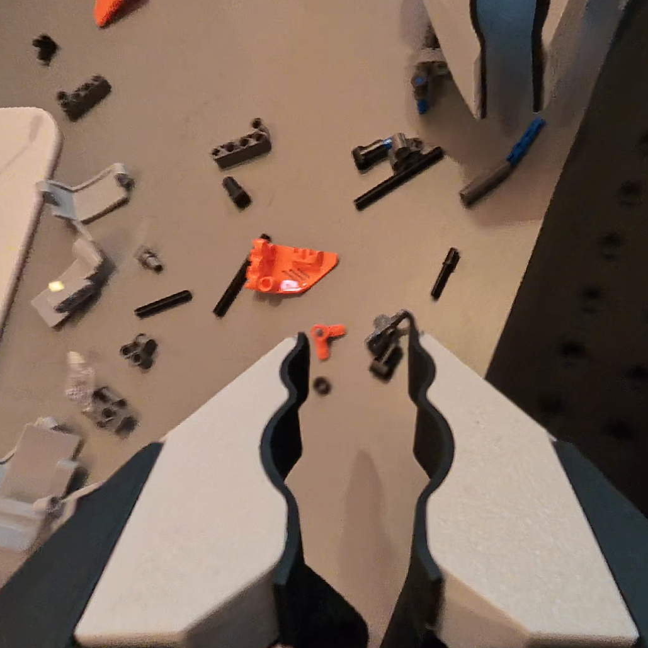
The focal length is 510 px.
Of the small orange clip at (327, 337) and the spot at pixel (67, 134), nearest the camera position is the small orange clip at (327, 337).
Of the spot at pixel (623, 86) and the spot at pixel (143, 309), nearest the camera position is the spot at pixel (623, 86).
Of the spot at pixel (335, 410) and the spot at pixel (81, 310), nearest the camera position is the spot at pixel (335, 410).
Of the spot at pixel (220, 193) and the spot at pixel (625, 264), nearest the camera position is the spot at pixel (625, 264).
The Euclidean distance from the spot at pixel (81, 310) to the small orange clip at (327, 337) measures 14.4 centimeters.
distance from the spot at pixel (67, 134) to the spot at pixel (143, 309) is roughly 14.0 centimeters
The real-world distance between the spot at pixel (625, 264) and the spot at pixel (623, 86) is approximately 7.8 centimeters.
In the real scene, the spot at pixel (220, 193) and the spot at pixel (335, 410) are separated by 13.5 centimeters, point to point.
